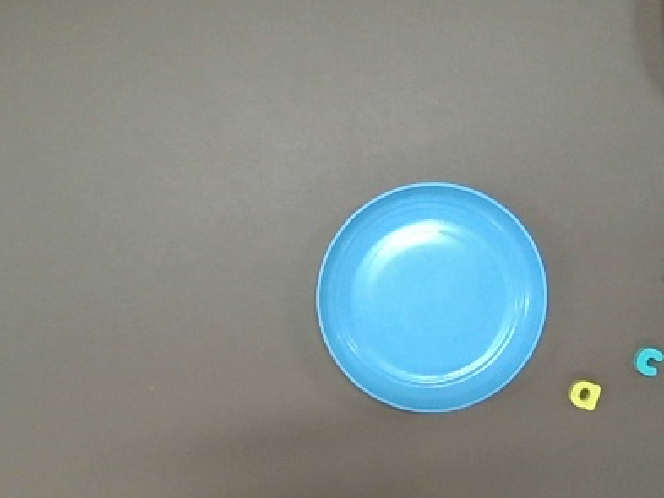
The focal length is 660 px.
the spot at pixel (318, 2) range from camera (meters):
0.59
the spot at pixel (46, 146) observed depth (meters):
0.59
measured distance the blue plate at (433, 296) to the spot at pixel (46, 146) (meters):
0.37
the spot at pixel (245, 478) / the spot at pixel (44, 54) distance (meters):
0.42
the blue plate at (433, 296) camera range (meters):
0.58
